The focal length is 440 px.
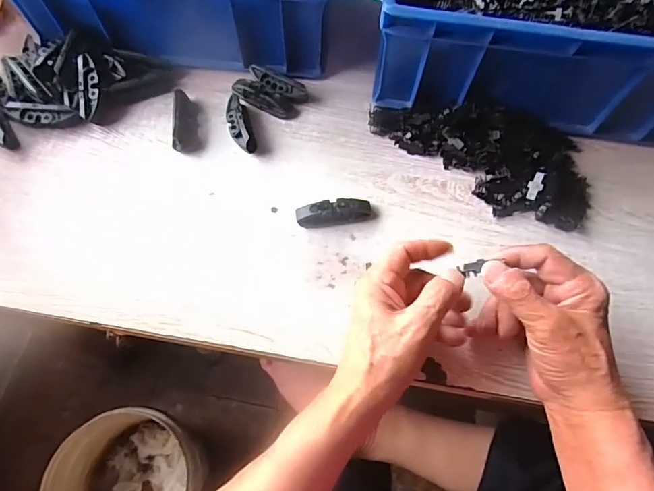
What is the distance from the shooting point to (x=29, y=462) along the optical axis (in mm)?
1041

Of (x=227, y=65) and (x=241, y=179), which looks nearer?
(x=241, y=179)

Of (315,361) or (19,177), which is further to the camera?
(19,177)

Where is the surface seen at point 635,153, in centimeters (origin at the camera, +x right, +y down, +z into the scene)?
(33.5, -10.0, 47.4)

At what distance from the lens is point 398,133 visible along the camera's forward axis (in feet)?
1.525

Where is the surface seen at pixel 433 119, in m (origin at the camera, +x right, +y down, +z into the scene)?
(0.112, -0.133, 0.461)

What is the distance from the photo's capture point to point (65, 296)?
390mm

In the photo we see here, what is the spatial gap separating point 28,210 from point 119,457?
0.735m

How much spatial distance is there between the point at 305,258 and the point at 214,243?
0.092 m

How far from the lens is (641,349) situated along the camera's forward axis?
0.376 m

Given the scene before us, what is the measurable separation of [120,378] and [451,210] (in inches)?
41.18

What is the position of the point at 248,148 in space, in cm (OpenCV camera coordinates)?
(-8.1, -10.0, 44.9)

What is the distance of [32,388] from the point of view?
3.442ft

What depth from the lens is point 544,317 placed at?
0.999ft

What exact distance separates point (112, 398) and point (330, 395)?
41.98 inches

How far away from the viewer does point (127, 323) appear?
392 mm

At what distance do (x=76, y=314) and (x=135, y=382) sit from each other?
2.732ft

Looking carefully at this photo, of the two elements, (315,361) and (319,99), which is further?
(319,99)

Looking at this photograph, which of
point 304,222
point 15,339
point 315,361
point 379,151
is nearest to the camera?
point 315,361

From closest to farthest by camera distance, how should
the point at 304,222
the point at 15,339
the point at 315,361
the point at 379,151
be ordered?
the point at 315,361 < the point at 304,222 < the point at 379,151 < the point at 15,339

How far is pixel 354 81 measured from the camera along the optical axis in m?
0.501

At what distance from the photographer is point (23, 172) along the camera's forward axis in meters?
0.442

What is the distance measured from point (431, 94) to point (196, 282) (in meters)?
0.304
